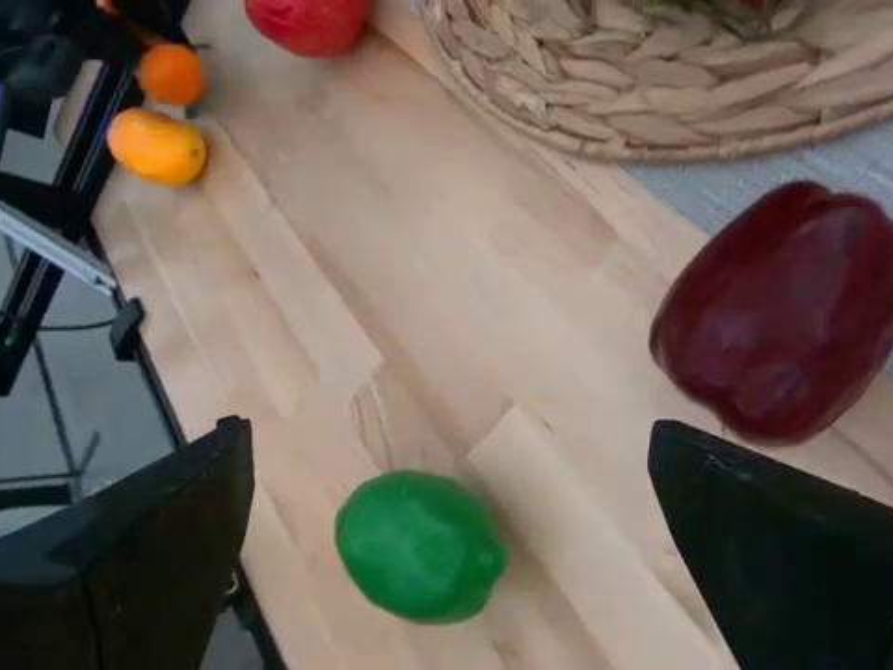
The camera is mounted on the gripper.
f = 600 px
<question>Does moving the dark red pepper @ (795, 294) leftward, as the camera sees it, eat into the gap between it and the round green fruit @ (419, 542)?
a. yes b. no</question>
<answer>a</answer>
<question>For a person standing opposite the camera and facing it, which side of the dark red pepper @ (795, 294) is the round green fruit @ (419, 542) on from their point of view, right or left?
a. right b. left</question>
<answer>a</answer>
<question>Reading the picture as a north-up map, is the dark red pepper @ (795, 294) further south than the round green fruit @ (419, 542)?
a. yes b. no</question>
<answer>b</answer>
